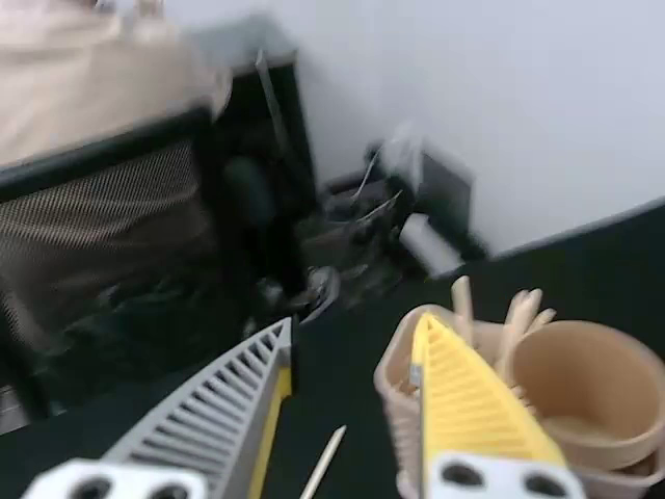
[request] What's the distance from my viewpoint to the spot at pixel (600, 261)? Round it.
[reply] 21 inches
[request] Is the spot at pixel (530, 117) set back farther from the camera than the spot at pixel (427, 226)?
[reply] no
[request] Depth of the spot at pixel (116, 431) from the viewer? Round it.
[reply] 19 inches
